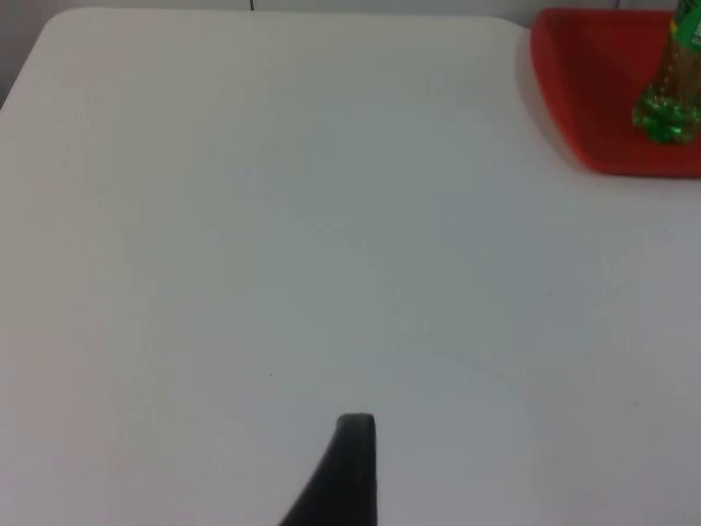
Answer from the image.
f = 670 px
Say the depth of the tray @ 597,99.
Roughly 65.7 cm
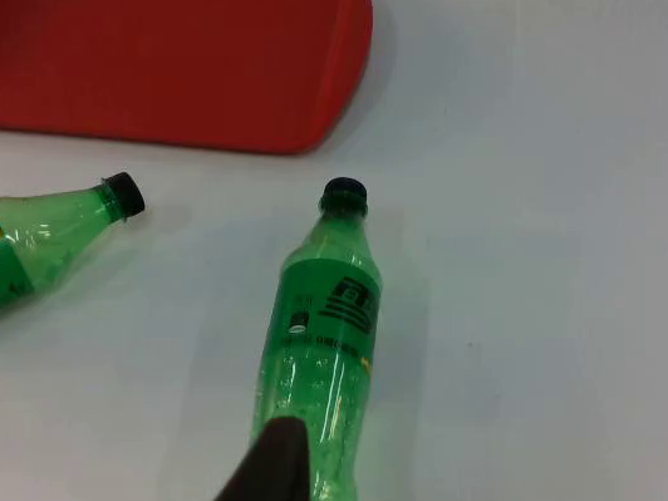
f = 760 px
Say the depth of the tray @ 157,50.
Roughly 65.6 cm
